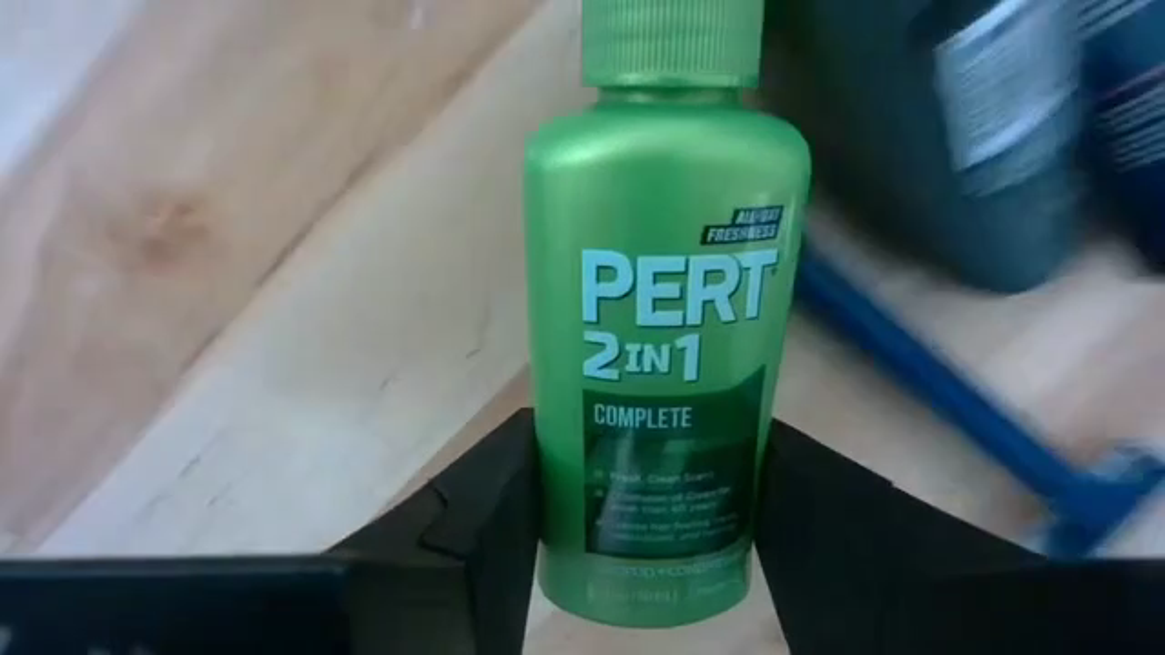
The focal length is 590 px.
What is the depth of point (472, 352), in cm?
11.9
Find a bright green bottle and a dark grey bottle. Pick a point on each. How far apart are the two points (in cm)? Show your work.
Bright green bottle: at (668, 173), depth ≈ 6.9 cm
Dark grey bottle: at (923, 88), depth ≈ 8.5 cm
Difference across the image ≈ 4.3 cm
Depth difference = 8.5 - 6.9 = 1.6 cm
Total distance = √(difference across the image² + depth difference²) = √(4.3² + 1.6²) = 4.6 cm
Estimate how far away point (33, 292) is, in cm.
10.5
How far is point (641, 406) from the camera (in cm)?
7.9
